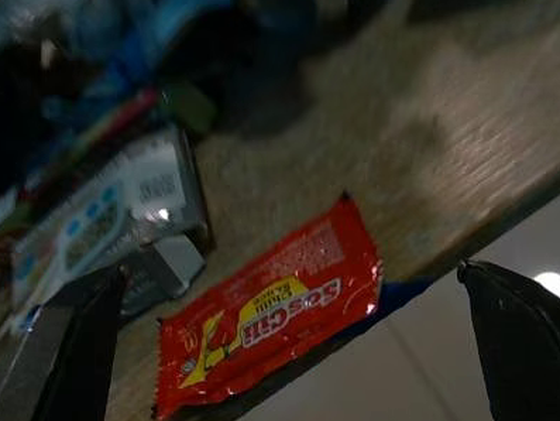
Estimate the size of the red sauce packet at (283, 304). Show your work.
Physical size ≈ 7.7 cm
Edge pixels: (157, 390), (372, 244)
Size in the image = √((372 − 157)² + (390 − 244)²) = 260 px
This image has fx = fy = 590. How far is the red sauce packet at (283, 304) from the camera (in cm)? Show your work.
Distance = focal length × physical size ÷ size in the image = 590 × 7.7 ÷ 260 = 17.5 cm
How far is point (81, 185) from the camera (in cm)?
25.4
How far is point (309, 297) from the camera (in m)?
0.162
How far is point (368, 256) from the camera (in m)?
0.160
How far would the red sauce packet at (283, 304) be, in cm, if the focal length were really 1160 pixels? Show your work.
Distance = focal length × physical size ÷ size in the image = 1160 × 7.7 ÷ 260 = 34.4 cm
